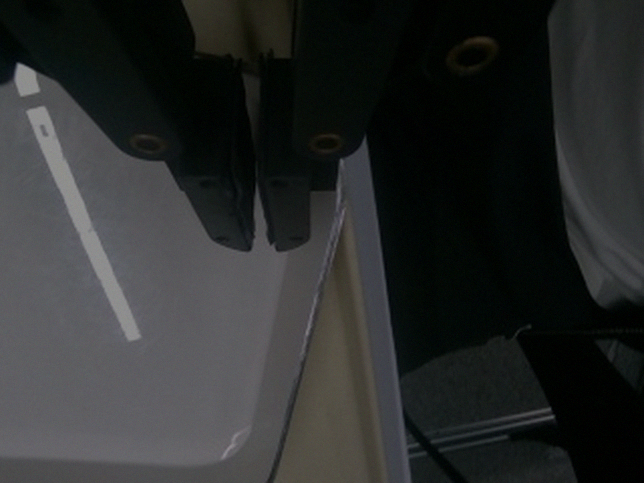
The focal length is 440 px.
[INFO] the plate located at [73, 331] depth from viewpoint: 177 mm
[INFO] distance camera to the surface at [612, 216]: 211 mm
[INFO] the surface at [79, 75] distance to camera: 53 mm
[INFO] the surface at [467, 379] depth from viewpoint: 1120 mm
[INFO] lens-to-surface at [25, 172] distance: 149 mm
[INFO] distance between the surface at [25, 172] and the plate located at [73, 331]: 68 mm
